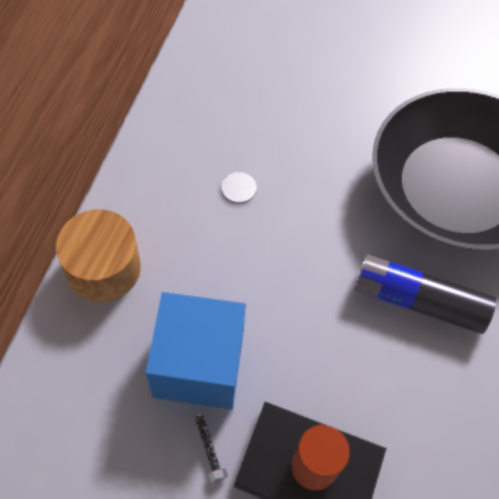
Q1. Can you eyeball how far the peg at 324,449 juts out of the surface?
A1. ~3.9 cm.

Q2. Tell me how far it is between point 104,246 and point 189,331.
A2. ~7.2 cm.

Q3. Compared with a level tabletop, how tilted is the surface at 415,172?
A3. ~0 degrees.

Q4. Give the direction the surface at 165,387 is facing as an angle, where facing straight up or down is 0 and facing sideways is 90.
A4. ~90 degrees.

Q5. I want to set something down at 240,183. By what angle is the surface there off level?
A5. ~0 degrees.

